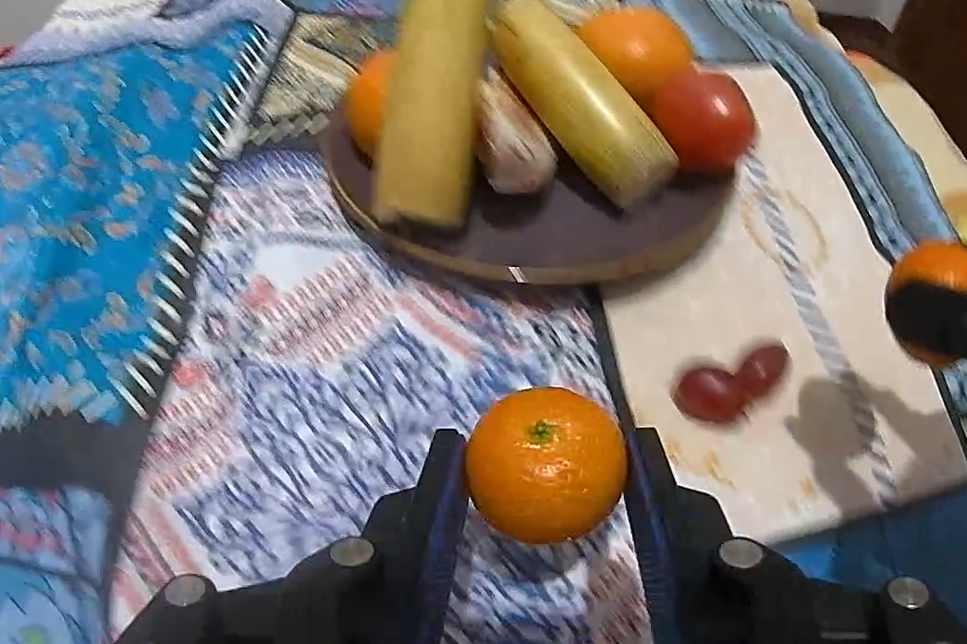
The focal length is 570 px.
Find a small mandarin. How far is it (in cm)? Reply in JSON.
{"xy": [545, 464], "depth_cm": 10.5}
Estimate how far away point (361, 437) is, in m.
0.17
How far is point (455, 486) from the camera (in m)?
0.10
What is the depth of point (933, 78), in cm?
157.9
